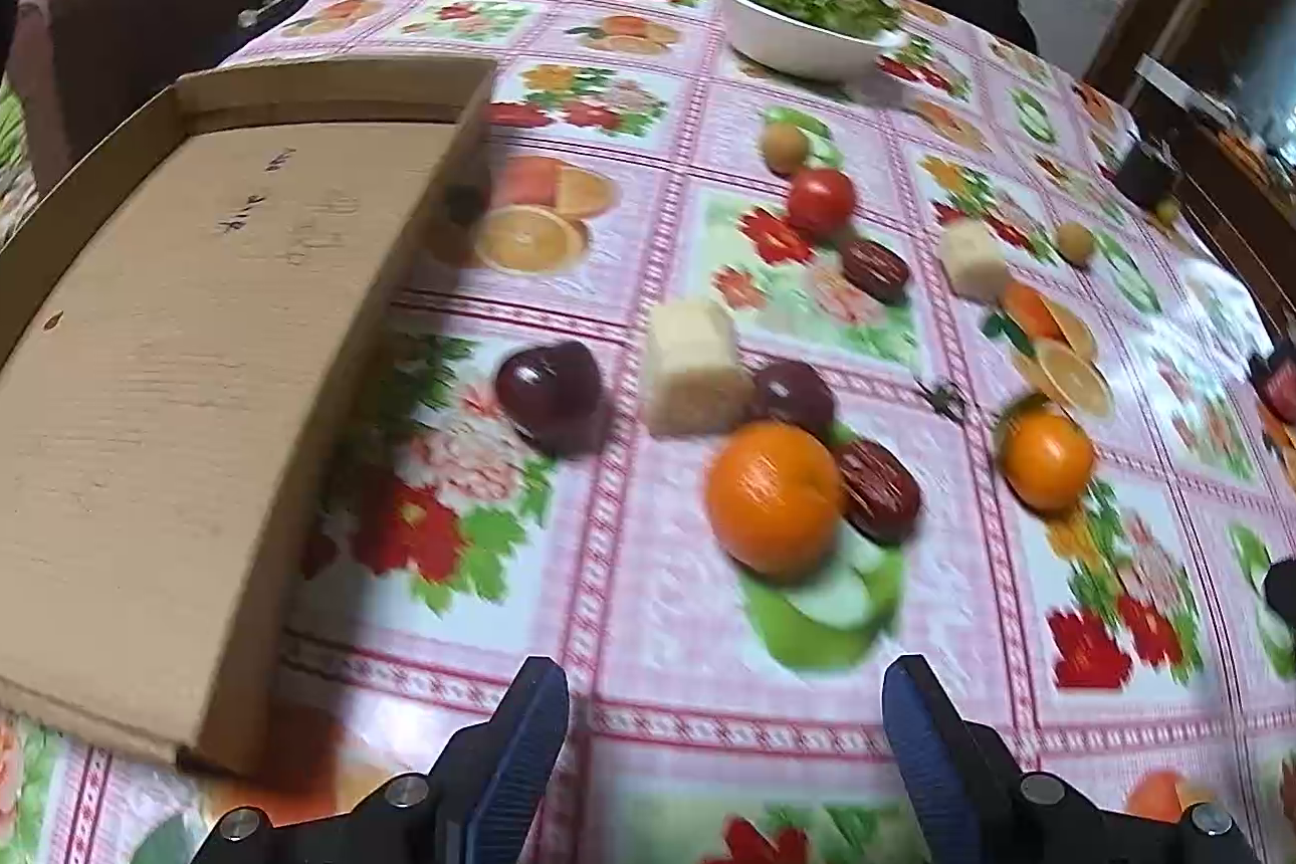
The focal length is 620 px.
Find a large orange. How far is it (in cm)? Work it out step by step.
Pixel: (776, 496)
Endpoints: (749, 572), (798, 427)
Size in pixels = √((798 - 749)² + (572 - 427)²) = 153 px
True size ≈ 3.7 cm
Distance from the camera = focal length × true size / size in pixels = 620 × 3.7 / 153 = 15.0 cm
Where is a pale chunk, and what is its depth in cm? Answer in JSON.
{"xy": [695, 366], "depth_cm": 16.1}
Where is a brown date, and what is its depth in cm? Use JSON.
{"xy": [878, 476], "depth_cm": 17.0}
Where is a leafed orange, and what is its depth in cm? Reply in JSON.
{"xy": [1047, 456], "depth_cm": 18.6}
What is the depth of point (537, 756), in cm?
9.6
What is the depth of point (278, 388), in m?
0.149
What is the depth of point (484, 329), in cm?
18.5
